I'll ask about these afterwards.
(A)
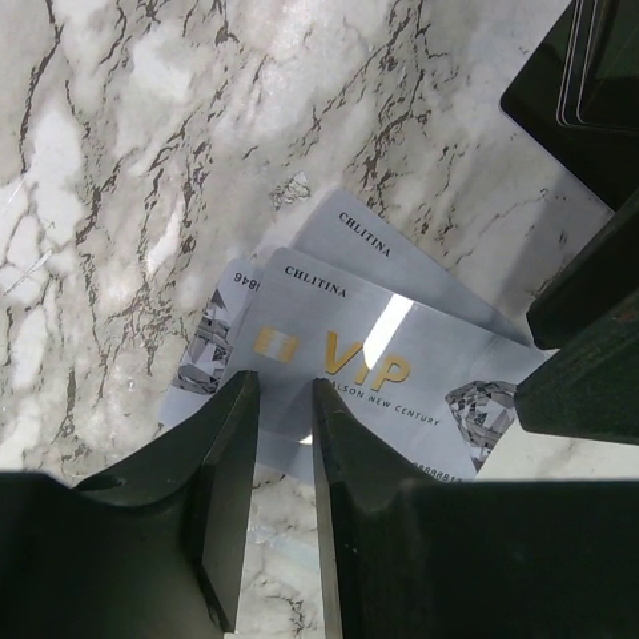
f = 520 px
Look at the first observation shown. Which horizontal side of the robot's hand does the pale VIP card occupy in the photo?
right

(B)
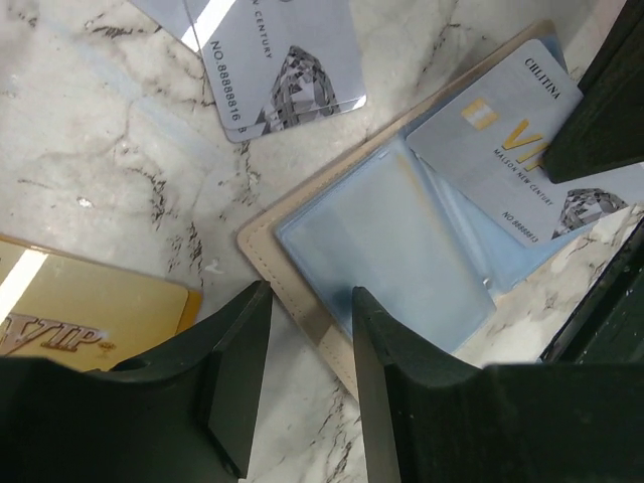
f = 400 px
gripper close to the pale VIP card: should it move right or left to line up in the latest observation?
right

